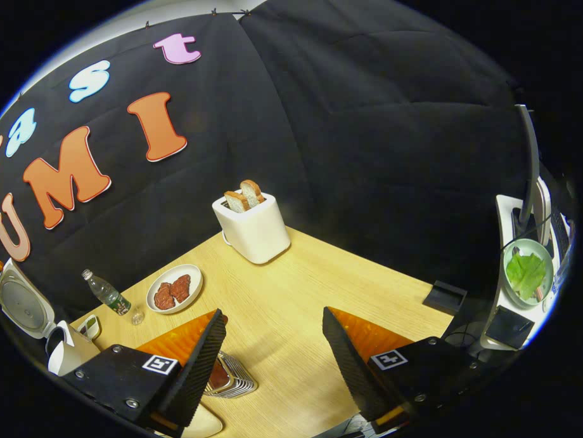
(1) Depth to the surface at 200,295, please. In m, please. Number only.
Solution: 0.441
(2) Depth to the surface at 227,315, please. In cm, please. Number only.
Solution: 36.5
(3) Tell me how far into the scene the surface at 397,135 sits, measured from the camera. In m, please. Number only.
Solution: 0.549
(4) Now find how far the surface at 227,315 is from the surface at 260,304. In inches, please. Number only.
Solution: 3.1
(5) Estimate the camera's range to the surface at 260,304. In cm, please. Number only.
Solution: 37.6
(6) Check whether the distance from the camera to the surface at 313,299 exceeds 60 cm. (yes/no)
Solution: No.
